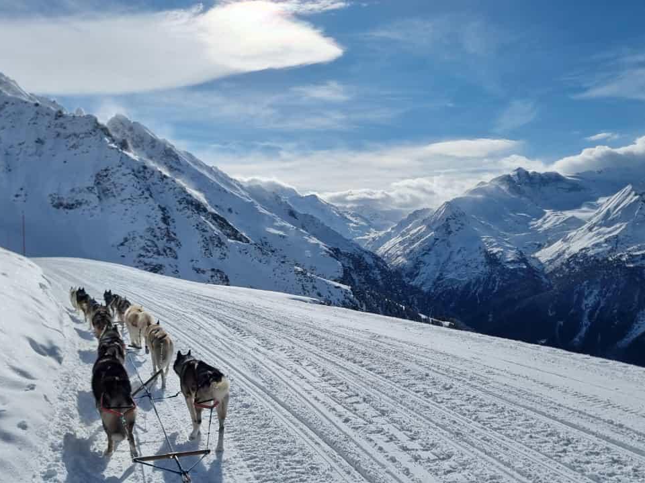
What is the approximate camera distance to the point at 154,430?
824cm

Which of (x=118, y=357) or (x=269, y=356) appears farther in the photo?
(x=269, y=356)

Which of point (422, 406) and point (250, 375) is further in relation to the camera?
point (250, 375)

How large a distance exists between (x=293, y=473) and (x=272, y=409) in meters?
2.29

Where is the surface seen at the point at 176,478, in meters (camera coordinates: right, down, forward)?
(-1.91, 3.11, 6.72)

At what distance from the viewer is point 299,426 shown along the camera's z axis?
27.8ft

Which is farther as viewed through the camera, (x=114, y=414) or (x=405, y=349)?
(x=405, y=349)

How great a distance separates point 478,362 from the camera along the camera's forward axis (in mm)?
13044

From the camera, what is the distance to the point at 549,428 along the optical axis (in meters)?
8.66

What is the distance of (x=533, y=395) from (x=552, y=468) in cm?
322

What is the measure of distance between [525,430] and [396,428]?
203 cm

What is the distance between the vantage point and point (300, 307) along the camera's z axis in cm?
2486

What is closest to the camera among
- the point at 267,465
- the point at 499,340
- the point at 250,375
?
the point at 267,465

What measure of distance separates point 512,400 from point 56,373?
862cm

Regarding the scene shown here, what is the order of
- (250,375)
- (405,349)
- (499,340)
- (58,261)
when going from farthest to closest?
(58,261) > (499,340) > (405,349) > (250,375)

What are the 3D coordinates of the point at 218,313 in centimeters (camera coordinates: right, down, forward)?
(-412, 285, 2037)

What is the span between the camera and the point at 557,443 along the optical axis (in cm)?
812

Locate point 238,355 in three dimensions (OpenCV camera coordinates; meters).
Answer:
(-2.16, 2.92, 13.27)

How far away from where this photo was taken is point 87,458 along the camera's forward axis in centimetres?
702

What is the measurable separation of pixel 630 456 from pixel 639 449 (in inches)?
13.5

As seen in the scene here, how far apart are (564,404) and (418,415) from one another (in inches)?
112

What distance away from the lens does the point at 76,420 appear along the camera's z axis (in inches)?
318

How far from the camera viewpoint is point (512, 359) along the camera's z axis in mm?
13637
